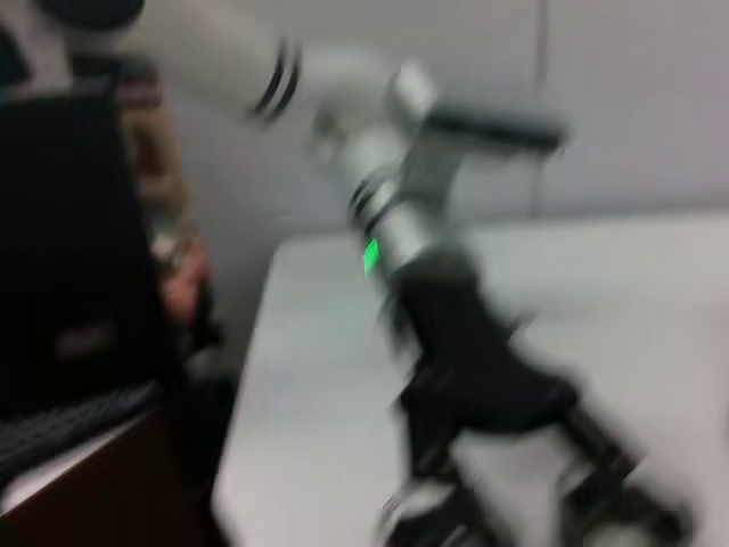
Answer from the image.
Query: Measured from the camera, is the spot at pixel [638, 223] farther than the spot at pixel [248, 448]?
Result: yes
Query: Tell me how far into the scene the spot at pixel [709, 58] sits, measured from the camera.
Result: 75cm, roughly.
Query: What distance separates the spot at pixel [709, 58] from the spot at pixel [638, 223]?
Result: ~20cm
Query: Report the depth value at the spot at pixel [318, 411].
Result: 56cm from the camera.
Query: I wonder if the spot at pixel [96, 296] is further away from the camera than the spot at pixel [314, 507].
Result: yes
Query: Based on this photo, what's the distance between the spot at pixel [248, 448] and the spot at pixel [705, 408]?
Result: I'd say 36cm.
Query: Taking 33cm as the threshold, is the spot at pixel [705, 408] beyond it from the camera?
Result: yes
